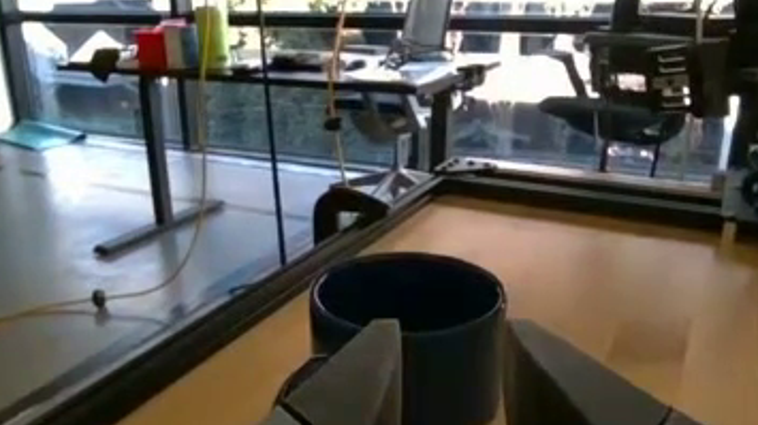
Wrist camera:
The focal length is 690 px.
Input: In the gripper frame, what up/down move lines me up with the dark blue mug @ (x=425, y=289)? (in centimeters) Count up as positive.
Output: -12.4
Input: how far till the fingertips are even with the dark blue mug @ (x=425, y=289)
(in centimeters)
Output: 29.3
